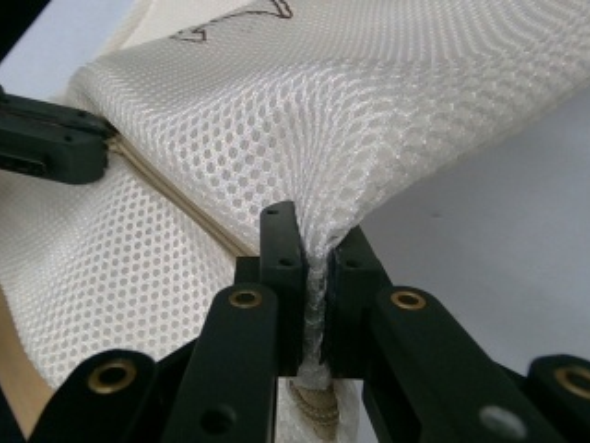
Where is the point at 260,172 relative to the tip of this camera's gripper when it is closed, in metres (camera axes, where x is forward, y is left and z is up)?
(0.005, 0.011, 0.021)

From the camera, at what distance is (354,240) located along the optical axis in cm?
9.0

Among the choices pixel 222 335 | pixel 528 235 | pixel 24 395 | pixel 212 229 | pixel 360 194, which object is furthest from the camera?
pixel 24 395

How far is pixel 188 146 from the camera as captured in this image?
5.04 inches

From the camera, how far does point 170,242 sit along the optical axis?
0.146 meters

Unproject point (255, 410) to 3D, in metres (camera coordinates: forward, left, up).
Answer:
(0.048, 0.005, -0.023)

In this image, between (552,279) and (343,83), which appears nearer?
(343,83)

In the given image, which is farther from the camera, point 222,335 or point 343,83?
point 343,83

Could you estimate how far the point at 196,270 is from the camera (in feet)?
0.462

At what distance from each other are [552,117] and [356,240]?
0.470 feet

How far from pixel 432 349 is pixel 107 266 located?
127mm

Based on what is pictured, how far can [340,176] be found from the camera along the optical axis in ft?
0.302

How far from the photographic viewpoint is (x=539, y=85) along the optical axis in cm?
9.9

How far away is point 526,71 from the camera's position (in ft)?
0.326

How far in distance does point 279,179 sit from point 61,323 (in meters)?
0.101

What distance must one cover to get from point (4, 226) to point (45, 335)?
2.70 inches

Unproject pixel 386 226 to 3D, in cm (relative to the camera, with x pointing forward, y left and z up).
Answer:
(19.1, -4.2, -0.2)

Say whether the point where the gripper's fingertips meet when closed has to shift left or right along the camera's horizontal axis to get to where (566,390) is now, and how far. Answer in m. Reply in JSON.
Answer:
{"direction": "right", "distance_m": 0.035}

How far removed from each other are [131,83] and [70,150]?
39 millimetres

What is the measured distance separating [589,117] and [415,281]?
99 millimetres

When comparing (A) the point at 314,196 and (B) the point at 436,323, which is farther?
(A) the point at 314,196

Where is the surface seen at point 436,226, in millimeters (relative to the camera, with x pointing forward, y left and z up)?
(183, -62, -2)

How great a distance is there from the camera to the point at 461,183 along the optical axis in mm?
185

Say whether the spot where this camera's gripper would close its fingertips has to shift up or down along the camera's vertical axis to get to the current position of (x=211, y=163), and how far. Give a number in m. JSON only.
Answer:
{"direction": "up", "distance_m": 0.025}

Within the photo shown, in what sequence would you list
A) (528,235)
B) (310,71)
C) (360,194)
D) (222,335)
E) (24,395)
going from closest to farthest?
(222,335) → (360,194) → (310,71) → (528,235) → (24,395)

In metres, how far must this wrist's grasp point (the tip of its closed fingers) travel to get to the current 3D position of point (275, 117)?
0.037

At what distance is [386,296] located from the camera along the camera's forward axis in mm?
73
